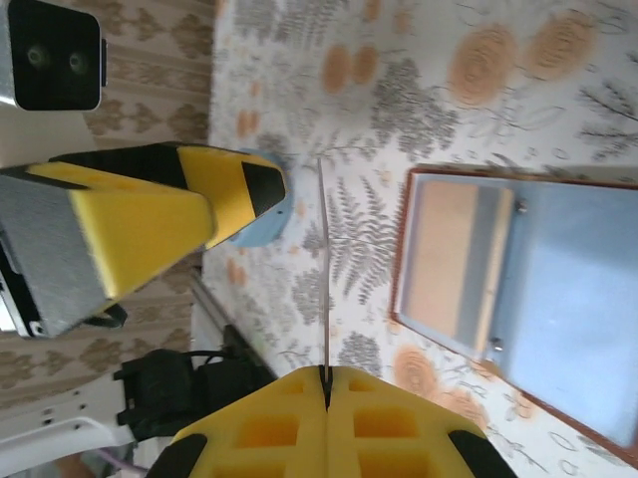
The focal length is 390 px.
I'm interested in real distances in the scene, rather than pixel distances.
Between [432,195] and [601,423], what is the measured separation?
0.438 ft

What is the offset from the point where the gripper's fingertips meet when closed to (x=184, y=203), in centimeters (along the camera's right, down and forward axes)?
(-4.6, -4.7, 3.3)

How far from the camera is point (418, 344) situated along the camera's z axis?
0.839ft

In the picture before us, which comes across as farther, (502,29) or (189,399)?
(189,399)

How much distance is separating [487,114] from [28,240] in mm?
212

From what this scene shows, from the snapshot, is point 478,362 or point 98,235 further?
point 478,362

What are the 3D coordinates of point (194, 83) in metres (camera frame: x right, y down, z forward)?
(-0.218, -0.267, 0.664)

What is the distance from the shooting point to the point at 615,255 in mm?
159

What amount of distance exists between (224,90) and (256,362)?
38.4 cm

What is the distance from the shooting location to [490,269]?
0.197 metres

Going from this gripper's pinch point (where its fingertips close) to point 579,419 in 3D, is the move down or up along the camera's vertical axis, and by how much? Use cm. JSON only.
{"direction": "down", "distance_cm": 4.5}

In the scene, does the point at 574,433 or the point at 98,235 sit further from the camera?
the point at 574,433

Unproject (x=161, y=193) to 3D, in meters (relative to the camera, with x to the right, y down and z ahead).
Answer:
(-0.051, -0.014, 0.123)

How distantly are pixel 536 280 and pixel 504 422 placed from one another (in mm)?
79

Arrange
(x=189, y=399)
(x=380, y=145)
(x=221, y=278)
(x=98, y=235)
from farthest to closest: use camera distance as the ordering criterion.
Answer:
(x=221, y=278) → (x=189, y=399) → (x=380, y=145) → (x=98, y=235)

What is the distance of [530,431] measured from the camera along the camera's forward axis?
19.2 cm

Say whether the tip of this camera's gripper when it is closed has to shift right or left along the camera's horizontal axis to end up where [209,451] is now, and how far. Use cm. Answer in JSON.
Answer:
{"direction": "left", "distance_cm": 1.8}

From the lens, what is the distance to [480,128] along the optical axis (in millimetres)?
211

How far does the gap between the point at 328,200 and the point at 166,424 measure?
0.284 metres

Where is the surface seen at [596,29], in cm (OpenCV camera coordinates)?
(11.6, -8.9, 16.3)

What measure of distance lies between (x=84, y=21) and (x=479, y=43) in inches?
7.64

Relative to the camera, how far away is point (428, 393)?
0.818 feet

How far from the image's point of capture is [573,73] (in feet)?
0.561

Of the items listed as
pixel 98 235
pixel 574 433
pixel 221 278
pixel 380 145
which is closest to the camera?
pixel 98 235

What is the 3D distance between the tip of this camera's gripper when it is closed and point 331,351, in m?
0.258

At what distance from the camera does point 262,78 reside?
17.83 inches

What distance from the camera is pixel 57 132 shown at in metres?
0.168
